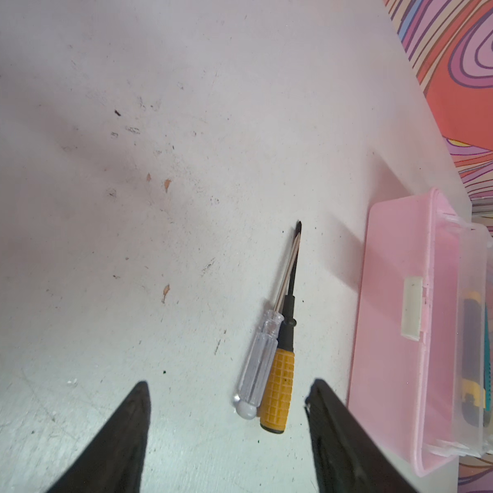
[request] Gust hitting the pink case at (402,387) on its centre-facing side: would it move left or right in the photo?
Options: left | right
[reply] right
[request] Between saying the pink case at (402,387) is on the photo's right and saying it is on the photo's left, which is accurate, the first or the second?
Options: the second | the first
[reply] the first
